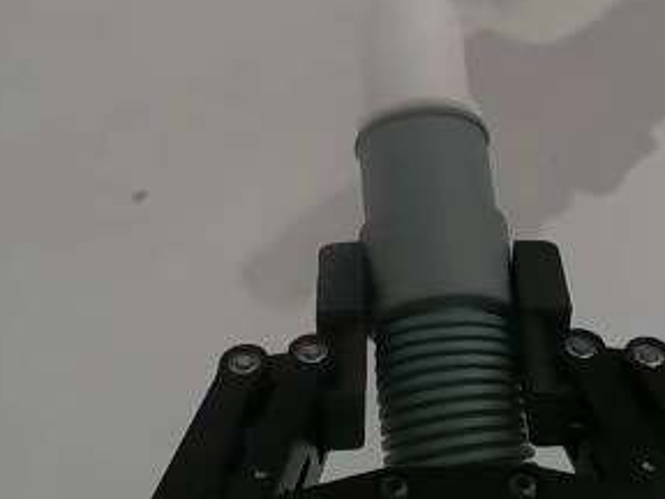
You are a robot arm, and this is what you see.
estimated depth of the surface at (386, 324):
6.0 inches.
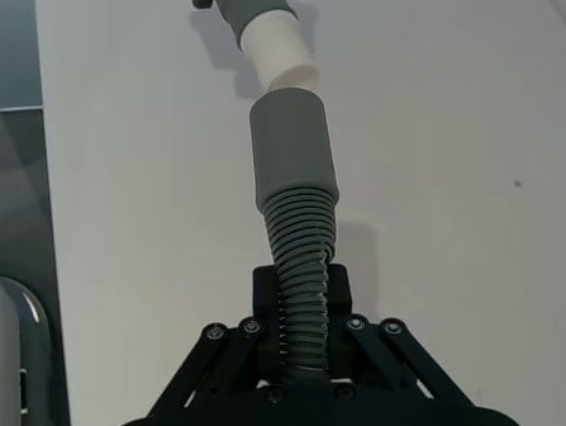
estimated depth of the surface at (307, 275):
6.0 inches.
